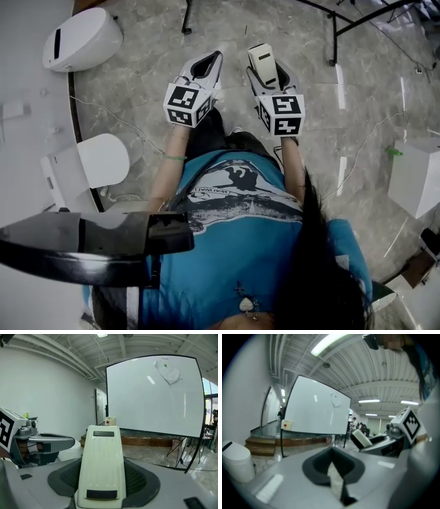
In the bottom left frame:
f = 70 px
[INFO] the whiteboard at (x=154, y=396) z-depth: 0.61 m.
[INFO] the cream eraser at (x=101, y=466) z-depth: 0.08 m.
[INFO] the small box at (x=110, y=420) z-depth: 0.82 m.
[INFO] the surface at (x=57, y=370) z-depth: 1.27 m.
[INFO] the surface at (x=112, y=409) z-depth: 0.89 m.
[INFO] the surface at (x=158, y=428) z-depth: 0.63 m.
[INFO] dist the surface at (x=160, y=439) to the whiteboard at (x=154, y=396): 1.71 m.
